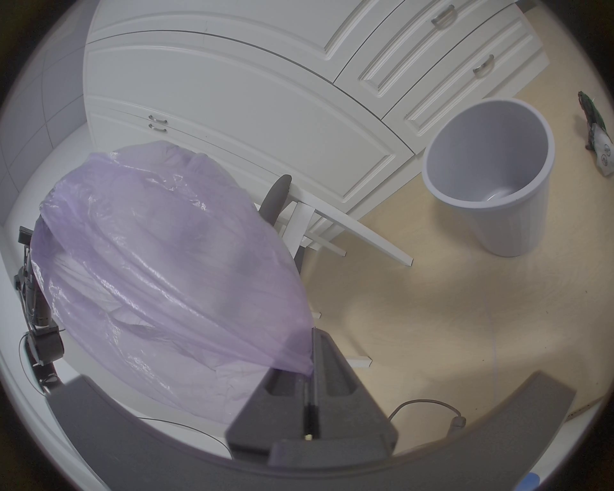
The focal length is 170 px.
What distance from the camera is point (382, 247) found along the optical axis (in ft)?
1.35

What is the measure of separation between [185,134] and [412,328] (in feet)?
3.45

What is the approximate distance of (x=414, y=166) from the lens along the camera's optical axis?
51.9 cm

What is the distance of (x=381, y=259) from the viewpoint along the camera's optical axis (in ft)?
1.89

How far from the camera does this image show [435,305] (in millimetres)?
340

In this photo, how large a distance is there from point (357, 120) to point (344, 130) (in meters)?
0.05

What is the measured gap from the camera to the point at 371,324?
1.628 ft

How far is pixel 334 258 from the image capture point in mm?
884

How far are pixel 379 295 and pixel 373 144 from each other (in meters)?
0.51

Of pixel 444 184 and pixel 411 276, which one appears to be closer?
pixel 444 184

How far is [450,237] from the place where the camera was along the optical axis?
364mm

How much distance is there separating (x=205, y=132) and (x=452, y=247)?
36.14 inches

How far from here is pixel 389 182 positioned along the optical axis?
600mm

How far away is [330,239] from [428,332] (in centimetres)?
72.1

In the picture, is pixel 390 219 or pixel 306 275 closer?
pixel 390 219

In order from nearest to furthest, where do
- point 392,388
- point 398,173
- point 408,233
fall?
point 392,388 < point 408,233 < point 398,173

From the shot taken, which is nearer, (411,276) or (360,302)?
(411,276)

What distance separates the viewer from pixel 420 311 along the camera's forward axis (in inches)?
14.56

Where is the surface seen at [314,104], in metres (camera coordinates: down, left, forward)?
(-0.435, -0.023, 0.411)

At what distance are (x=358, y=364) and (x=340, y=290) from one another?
14.05 inches

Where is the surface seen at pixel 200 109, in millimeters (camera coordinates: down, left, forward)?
(-499, 391, 429)

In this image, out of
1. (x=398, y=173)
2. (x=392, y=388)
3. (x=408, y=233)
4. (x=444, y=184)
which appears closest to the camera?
(x=444, y=184)

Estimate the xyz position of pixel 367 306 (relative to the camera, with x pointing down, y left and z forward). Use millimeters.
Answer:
(212, -214, 548)
